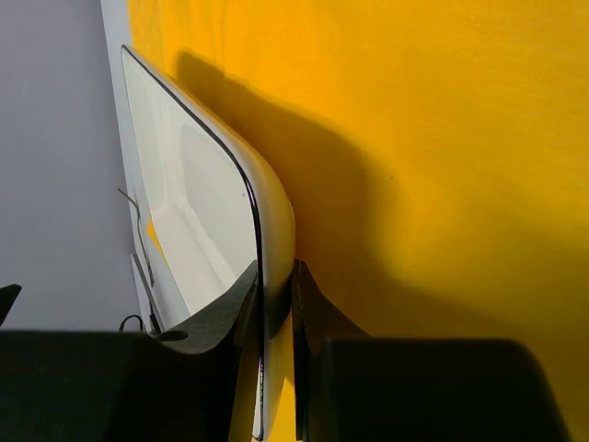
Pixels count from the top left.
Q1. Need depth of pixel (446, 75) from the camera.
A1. About 9.9 cm.

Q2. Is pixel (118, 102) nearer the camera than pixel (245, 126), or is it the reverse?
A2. Pixel (245, 126) is in front.

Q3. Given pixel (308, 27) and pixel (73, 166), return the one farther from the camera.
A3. It would be pixel (73, 166).

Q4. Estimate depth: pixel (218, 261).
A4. The camera is 21.5 cm from pixel (218, 261).

